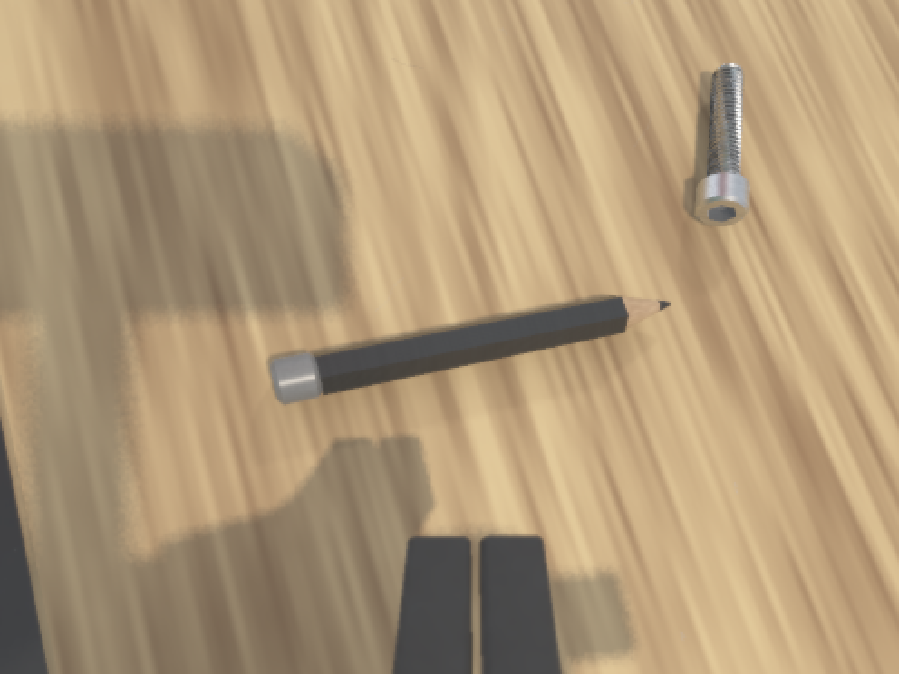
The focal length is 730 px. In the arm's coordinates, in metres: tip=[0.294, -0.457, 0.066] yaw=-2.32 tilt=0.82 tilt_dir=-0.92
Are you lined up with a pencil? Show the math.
Pencil: at (455, 346)
Spot straight below the gripper: (427, 596)
Error right in the picture ~ 0.004 m
Error up in the picture ~ 0.050 m
Picture right, in the arm's axes = (cos(yaw), sin(yaw)) = (cos(-2.32), sin(-2.32)) = (-0.681, -0.732)
Picture up, in the arm's axes = (-sin(yaw), cos(yaw)) = (0.732, -0.681)
Move = error right * picture right + error up * picture up = 0.004 * (-0.681, -0.732) + 0.050 * (0.732, -0.681) = (0.034, -0.037) m
New position = tip + move = (0.294, -0.457) + (0.034, -0.037) = (0.328, -0.494) m
Length of the move = sqrt(0.034**2 + (-0.037)**2) = 0.050 m
Lined up (within 0.02 m)? 0.050 >= 0.02, so no
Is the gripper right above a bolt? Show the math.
Bolt: at (724, 151)
Spot straight below the gripper: (427, 596)
Error right in the picture ~ 0.070 m
Error up in the picture ~ 0.105 m
Picture right, in the arm's axes = (cos(yaw), sin(yaw)) = (cos(-2.32), sin(-2.32)) = (-0.681, -0.732)
Picture up, in the arm's axes = (-sin(yaw), cos(yaw)) = (0.732, -0.681)
Move = error right * picture right + error up * picture up = 0.070 * (-0.681, -0.732) + 0.105 * (0.732, -0.681) = (0.029, -0.123) m
New position = tip + move = (0.294, -0.457) + (0.029, -0.123) = (0.323, -0.580) m
Length of the move = sqrt(0.029**2 + (-0.123)**2) = 0.126 m
Lined up (within 0.02 m)? 0.126 >= 0.02, so no
